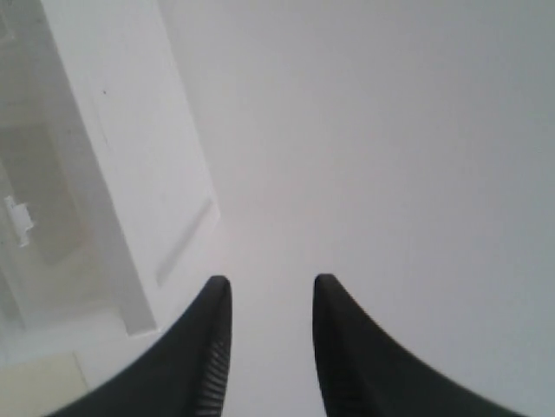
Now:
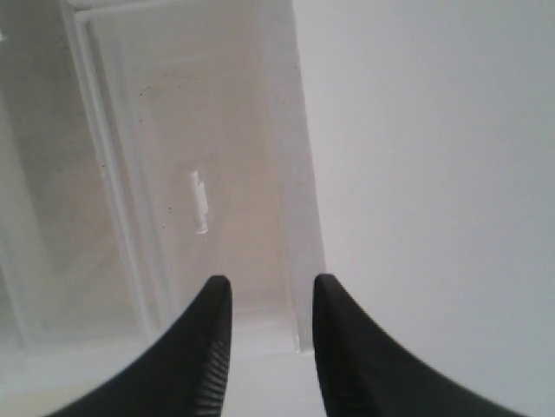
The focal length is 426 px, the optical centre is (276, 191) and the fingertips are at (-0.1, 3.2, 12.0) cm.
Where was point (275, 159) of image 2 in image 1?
[70, 178]
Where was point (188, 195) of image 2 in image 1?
[6, 217]
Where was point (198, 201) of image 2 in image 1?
[15, 220]
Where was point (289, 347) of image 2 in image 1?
[119, 332]
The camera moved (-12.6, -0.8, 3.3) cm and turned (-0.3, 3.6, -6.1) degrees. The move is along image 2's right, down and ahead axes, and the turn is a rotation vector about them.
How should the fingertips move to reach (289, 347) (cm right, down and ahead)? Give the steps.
In image 1: (119, 332)
Lens distortion: small
With the camera's turn undone = (119, 332) rotated by (0.3, -3.6, 6.1) degrees = (74, 314)
Shift in x = 74 − 289 = -215 px
Pixels from centre = 74 − 276 = -202 px
Depth = (focal length × move right − pixels from centre × move ahead) / shift = (426 × (-12.6) − (-202) × 3.3) / (-215) = (-5367.6 − (-666.6)) / (-215) = -4701 / (-215) = 21.9 cm
Right of the camera = (x − centre x) × depth / focal length = (289 − 276) × 21.9 / 426 = 0.7 cm
Down from the camera = (y − centre y) × depth / focal length = (347 − 191) × 21.9 / 426 = 8.0 cm
From the fingertips = (right, down, depth) − fingertips = (0.7, 8.0, 21.9) − (-0.1, 3.2, 12.0) = (0.8, 4.8, 9.9) cm
Would closing now pinch that exact spot? no
